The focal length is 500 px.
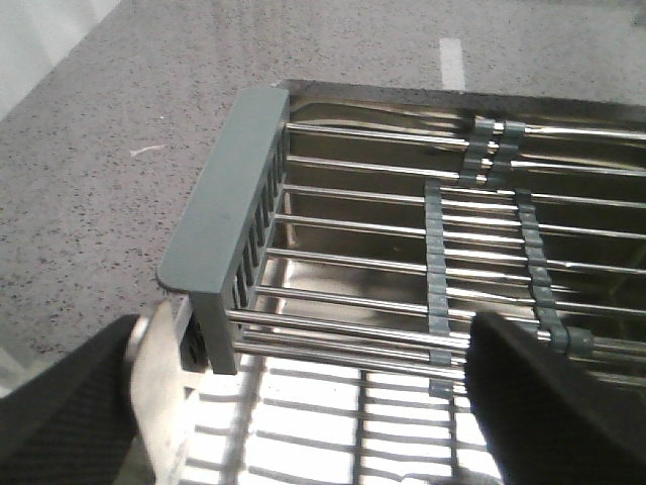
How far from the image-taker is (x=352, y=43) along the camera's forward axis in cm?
41.9

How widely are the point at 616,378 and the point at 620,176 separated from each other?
17.7cm

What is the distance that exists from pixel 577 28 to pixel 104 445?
19.15 inches

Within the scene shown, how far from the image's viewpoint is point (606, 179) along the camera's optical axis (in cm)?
38.4

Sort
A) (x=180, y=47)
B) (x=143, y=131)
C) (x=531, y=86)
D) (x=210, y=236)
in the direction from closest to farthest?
(x=210, y=236)
(x=143, y=131)
(x=531, y=86)
(x=180, y=47)

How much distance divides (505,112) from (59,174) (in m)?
0.310

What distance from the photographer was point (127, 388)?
10.2cm

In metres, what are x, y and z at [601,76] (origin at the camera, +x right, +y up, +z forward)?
(0.226, 0.112, 0.386)

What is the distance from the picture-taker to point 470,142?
36.9 cm

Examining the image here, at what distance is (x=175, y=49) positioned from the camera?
41.1 centimetres

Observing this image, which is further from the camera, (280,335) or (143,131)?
(143,131)

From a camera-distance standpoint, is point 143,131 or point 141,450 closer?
point 141,450

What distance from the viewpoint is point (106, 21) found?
0.447m

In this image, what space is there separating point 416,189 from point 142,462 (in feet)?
1.039

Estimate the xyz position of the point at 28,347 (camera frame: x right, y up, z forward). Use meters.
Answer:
(-0.122, -0.055, 0.222)

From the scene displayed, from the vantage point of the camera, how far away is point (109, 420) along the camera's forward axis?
0.097 meters

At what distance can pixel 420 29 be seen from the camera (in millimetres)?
437

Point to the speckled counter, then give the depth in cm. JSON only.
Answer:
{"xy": [100, 153], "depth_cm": 31.5}
